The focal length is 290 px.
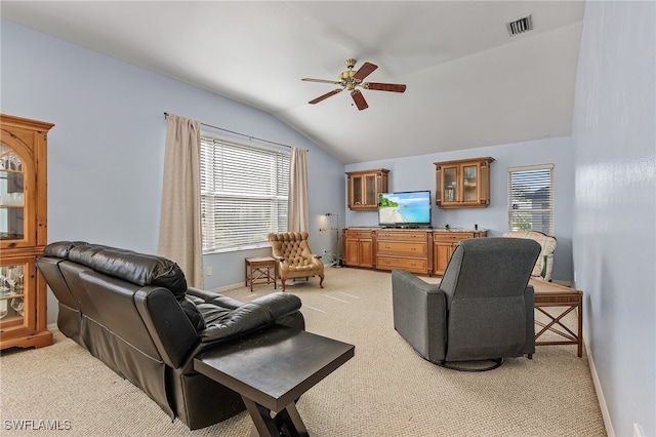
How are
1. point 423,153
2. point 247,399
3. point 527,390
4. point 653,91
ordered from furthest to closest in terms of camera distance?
1. point 423,153
2. point 527,390
3. point 247,399
4. point 653,91

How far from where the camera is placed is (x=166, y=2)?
255 cm

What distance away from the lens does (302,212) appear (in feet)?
18.6

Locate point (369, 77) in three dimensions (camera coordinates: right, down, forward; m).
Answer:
(0.57, -1.94, 4.00)

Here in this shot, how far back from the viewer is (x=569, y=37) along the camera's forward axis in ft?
10.0

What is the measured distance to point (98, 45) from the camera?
123 inches

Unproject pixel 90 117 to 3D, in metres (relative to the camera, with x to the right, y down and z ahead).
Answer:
(-2.61, -1.11, 3.20)

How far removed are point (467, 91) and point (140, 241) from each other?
4797 mm

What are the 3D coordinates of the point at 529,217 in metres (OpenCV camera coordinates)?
(3.45, -0.01, 4.98)

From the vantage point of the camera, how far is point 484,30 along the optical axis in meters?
2.99

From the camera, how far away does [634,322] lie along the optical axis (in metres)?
1.10

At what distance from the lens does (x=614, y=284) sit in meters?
1.46

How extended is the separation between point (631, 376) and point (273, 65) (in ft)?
13.0

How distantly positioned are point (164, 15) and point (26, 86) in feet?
5.02

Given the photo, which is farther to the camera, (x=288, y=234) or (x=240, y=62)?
(x=288, y=234)

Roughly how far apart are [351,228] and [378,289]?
2.06 metres

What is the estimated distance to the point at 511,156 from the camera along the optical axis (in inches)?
200

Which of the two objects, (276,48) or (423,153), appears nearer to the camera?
(276,48)

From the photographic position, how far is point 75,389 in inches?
76.0

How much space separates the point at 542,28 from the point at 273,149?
400 centimetres

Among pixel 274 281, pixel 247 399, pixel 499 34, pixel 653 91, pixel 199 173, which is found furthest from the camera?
pixel 274 281

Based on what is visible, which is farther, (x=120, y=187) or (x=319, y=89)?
(x=319, y=89)

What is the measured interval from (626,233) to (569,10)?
8.83 ft
